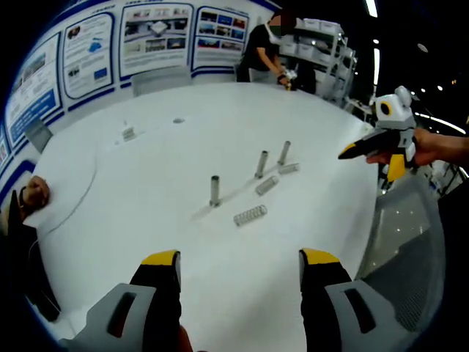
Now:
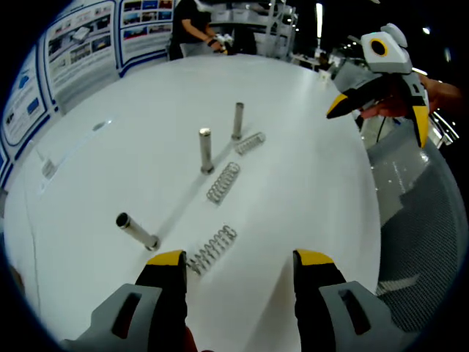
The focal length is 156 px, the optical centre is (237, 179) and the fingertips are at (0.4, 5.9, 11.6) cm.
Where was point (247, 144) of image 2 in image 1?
[286, 169]
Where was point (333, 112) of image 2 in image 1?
[342, 155]
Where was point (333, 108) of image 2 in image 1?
[343, 152]
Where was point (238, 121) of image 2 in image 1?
[284, 152]
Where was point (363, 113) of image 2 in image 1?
[368, 159]
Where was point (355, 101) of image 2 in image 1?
[362, 149]
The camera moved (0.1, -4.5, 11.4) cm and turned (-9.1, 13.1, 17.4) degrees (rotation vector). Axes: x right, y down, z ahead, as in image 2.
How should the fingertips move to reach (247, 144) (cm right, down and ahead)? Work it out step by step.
In image 1: (286, 169)
Lens distortion: small
With the camera's turn undone = (286, 169) rotated by (9.1, -13.1, -17.4) degrees = (241, 136)
Parallax in y = 136 - 144 = -8 px, too small to triangulate
Estimated depth: about 21.5 cm
Right of the camera: about 1.4 cm
Down from the camera: about -5.0 cm
From the fingertips = (right, down, depth) - fingertips = (1.4, -5.0, 21.5) - (0.4, 5.9, 11.6) = (1.0, -10.9, 9.9) cm
Between the fingers? no
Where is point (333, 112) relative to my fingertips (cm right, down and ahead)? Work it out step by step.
In image 1: (342, 155)
Lens distortion: too large to triangulate
Estimated depth: about 17.3 cm
Right of the camera: about 13.4 cm
Down from the camera: about -9.3 cm
From the fingertips = (right, down, depth) - fingertips = (13.4, -9.3, 17.3) - (0.4, 5.9, 11.6) = (13.0, -15.2, 5.7) cm
Between the fingers? no
